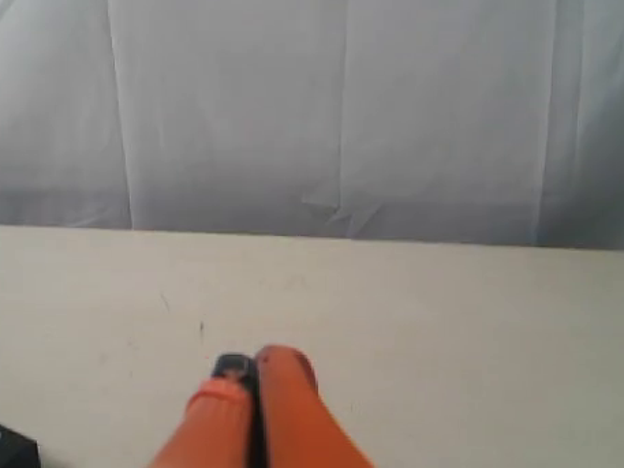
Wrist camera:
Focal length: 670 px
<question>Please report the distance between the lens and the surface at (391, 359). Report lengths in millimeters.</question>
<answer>~526 millimeters</answer>
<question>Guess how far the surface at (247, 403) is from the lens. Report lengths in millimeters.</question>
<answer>~95 millimeters</answer>
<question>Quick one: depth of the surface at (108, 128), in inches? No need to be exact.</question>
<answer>~29 inches</answer>
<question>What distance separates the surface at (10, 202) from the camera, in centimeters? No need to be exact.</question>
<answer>~79 centimeters</answer>
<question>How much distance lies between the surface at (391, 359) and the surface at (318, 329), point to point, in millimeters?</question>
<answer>~65 millimeters</answer>
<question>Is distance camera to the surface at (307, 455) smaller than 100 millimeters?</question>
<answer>yes</answer>
